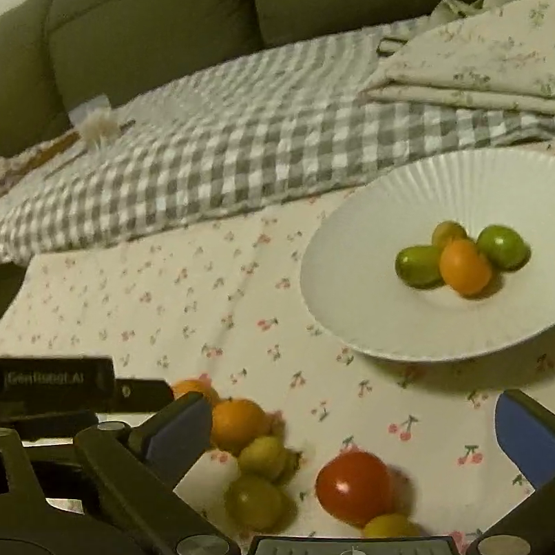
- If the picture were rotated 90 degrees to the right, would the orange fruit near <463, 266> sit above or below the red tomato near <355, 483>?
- Below.
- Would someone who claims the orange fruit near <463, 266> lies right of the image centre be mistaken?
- No.
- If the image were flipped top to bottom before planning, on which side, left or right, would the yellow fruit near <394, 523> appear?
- Right.
